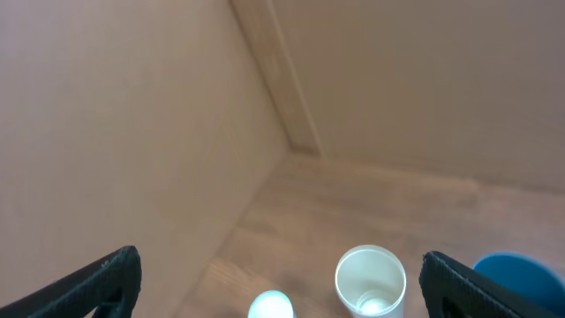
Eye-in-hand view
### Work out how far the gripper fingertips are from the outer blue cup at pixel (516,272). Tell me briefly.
The outer blue cup at pixel (516,272) lies roughly 41.0 cm from the fingertips.

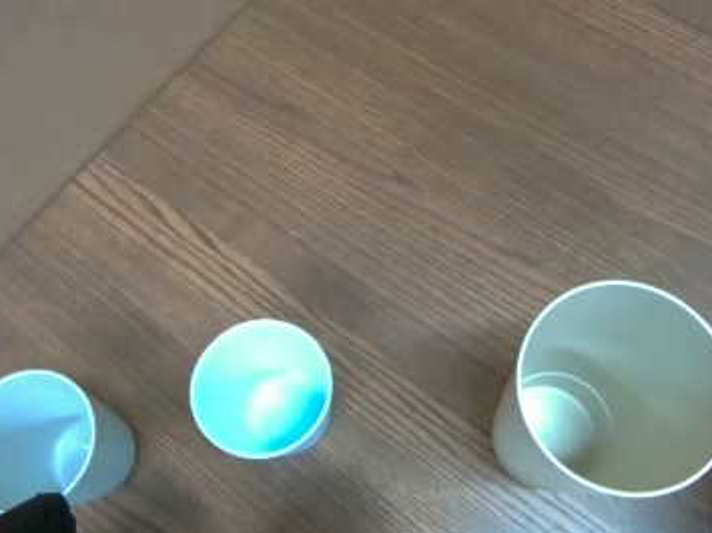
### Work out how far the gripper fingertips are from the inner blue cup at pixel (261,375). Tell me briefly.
The inner blue cup at pixel (261,375) lies roughly 33.4 cm from the fingertips.

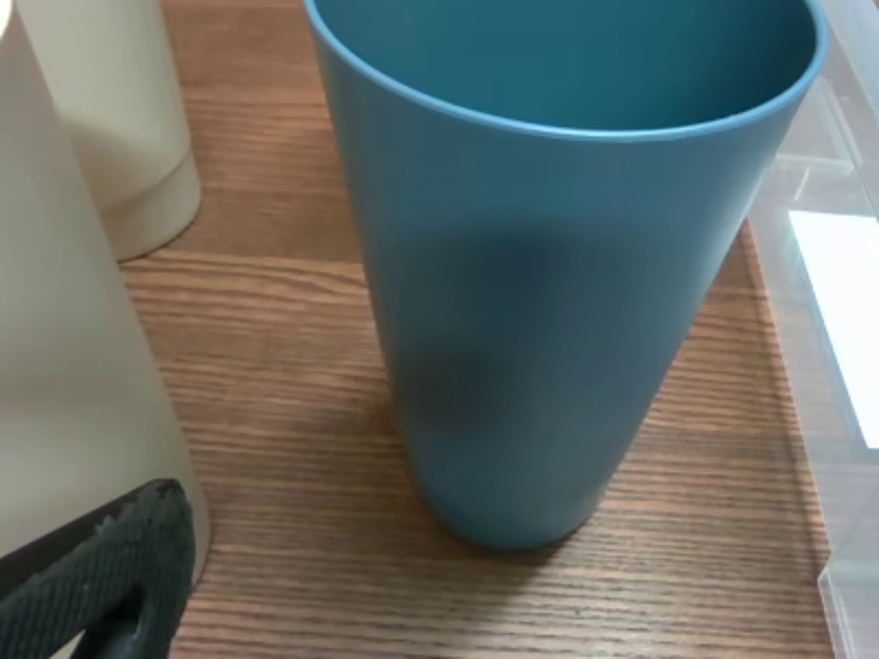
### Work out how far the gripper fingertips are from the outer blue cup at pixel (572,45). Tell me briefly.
The outer blue cup at pixel (572,45) lies roughly 11.5 cm from the fingertips.

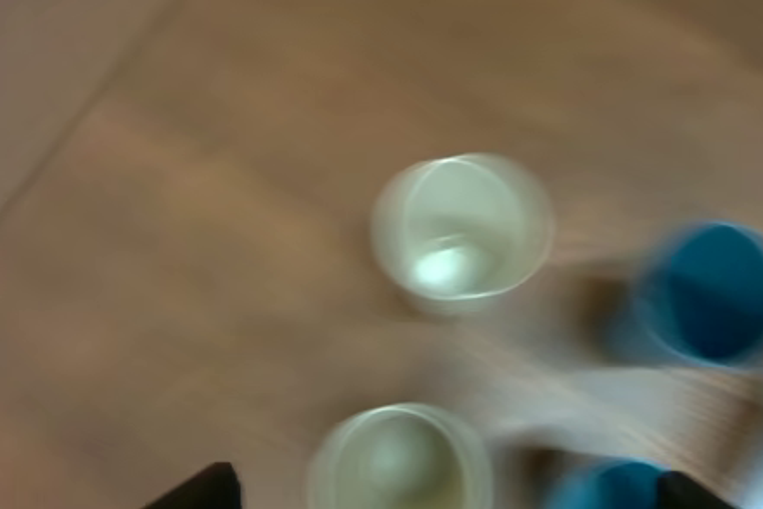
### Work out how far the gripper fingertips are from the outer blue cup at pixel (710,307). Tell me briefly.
The outer blue cup at pixel (710,307) lies roughly 37.5 cm from the fingertips.

